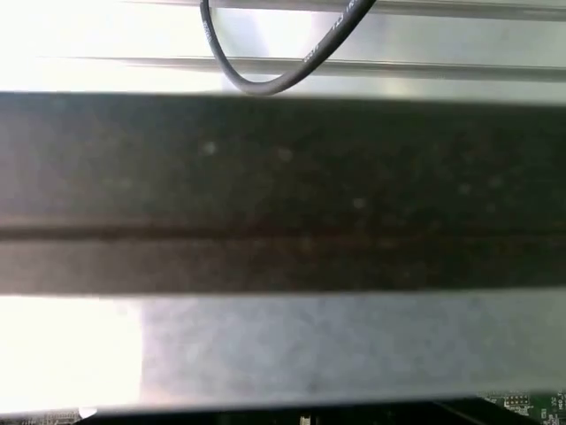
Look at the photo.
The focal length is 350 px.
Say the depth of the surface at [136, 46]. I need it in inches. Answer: 7.7 inches
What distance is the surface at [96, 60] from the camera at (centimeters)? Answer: 19.6 centimeters
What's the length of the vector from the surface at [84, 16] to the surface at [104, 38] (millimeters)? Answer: 17 millimeters
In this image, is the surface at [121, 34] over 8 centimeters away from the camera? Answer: yes
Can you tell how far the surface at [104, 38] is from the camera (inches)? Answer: 7.7 inches
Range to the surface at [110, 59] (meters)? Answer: 0.196 meters
